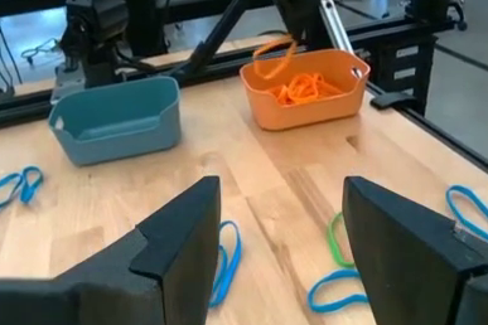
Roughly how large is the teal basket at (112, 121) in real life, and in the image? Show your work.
True span ≈ 14.1 cm
Edge pixels: (55, 133), (179, 109)
Apparent span = sqrt((179 - 55)^2 + (133 - 109)^2) = 126 px
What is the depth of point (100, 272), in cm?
5.9
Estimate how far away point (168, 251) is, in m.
0.066
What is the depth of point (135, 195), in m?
0.432
